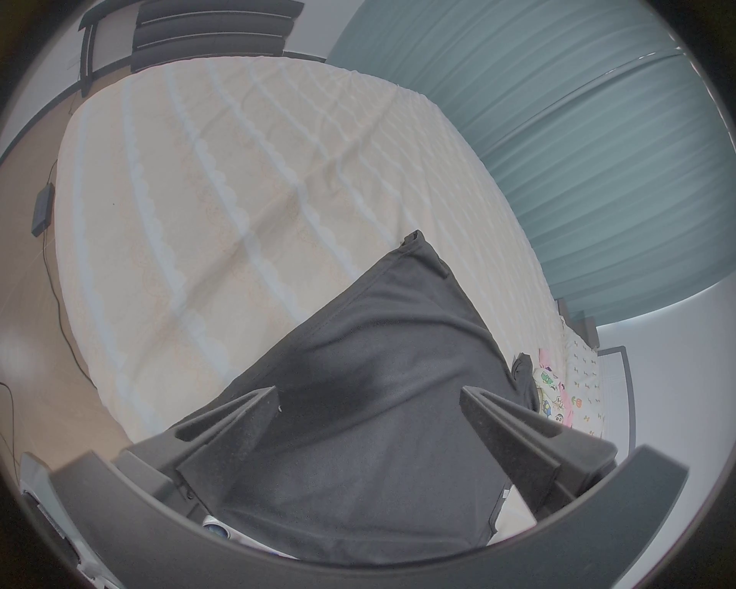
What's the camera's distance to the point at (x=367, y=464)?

Close to 16.1cm.

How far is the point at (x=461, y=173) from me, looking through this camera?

I'd say 55.4cm.

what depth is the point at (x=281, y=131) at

Looks like 21.6cm.

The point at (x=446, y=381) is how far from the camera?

Maybe 24.6cm.

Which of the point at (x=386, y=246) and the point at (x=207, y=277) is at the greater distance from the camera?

The point at (x=386, y=246) is the more distant one.

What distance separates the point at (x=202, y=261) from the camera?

It's 13.8cm away.

